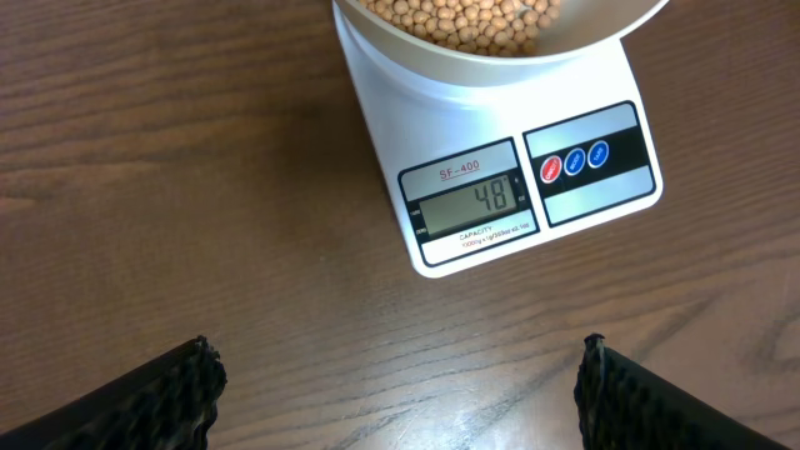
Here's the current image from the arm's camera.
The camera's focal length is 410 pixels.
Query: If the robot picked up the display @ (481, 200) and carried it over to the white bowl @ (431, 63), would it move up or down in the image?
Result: up
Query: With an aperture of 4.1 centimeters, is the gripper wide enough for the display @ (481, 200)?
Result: yes
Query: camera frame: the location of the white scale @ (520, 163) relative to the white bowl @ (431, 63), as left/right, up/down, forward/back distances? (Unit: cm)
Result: right: 5 / down: 3 / forward: 7
